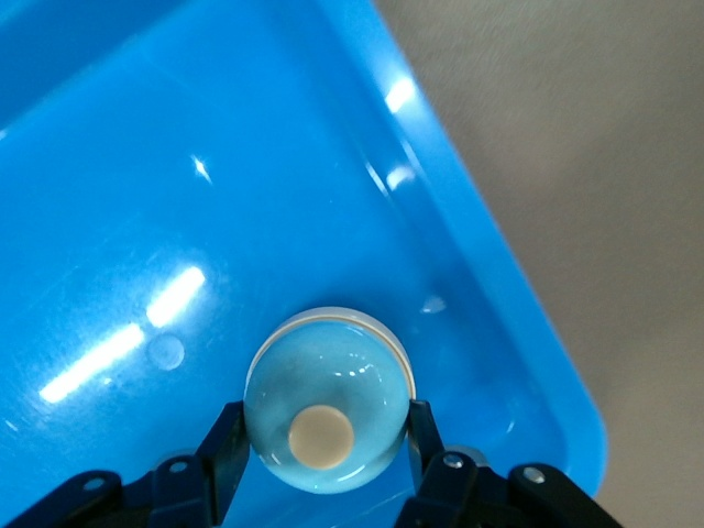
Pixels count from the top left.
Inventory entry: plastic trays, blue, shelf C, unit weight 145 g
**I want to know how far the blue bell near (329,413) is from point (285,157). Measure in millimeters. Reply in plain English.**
The vector from the blue bell near (329,413) to point (285,157) has a length of 98 millimetres.

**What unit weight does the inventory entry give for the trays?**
The entry gives a unit weight of 145 g.

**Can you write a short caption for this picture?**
A black gripper around a pale-blue rounded object over a shiny blue tray.

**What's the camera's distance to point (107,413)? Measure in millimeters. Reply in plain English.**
The camera depth at point (107,413) is 187 millimetres.

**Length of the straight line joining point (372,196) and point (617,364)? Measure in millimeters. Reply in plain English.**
The direct distance between point (372,196) and point (617,364) works out to 130 millimetres.

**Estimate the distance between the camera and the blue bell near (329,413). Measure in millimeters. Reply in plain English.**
In camera coordinates, the blue bell near (329,413) has a depth of 123 millimetres.

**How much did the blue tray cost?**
Can't tell from the photo.

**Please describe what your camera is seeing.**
Two black gripper fingers are on either side of a glossy pale-blue rounded object with a cream circle and rim, above a blue plastic tray on a brownish surface.

